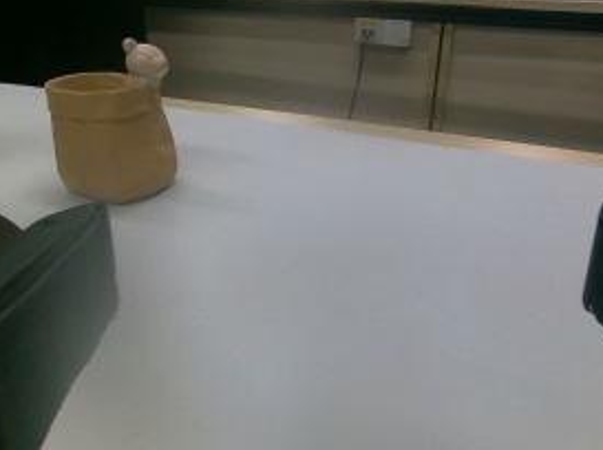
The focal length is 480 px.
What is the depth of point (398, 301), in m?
0.238
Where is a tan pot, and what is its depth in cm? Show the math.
Position in the image: (113, 137)
Edge pixels: (56, 145), (169, 127)
Apparent size = sqrt((169 - 56)^2 + (145 - 127)^2) = 114 px
Physical size ≈ 7.5 cm
Distance = focal length * physical size / apparent size = 480 * 7.5 / 114 = 31.6 cm
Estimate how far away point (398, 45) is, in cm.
143.0
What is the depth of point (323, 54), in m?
1.542
